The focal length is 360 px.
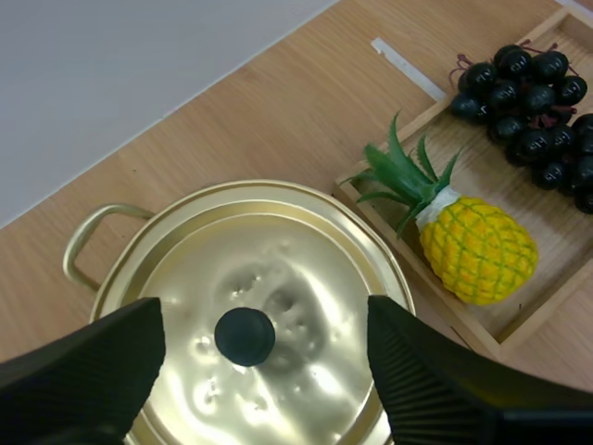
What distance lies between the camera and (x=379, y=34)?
33.1 cm

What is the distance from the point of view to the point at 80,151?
0.984 ft

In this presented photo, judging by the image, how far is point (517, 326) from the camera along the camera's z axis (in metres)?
0.229

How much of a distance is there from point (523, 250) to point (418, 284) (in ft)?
0.231

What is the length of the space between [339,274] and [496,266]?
0.088 metres

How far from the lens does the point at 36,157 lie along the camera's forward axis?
30.4 centimetres

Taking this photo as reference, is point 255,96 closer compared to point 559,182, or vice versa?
point 559,182

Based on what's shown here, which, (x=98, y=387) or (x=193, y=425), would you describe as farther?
(x=193, y=425)

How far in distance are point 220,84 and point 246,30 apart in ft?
0.203

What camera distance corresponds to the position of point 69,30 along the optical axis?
13.76 inches

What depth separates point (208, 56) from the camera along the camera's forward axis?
12.87 inches

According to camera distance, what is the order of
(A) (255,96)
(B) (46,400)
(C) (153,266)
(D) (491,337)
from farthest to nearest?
(A) (255,96) → (D) (491,337) → (C) (153,266) → (B) (46,400)

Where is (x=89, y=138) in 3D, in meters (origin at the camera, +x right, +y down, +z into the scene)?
(-0.182, -0.070, 0.305)

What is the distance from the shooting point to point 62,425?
0.070 meters

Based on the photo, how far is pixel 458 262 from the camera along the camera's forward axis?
0.207 m

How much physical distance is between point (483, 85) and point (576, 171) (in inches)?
3.26

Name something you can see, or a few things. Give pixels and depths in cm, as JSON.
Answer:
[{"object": "black knob", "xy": [244, 335], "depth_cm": 15.9}]

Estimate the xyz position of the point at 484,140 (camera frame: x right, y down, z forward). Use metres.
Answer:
(0.144, -0.063, 0.284)
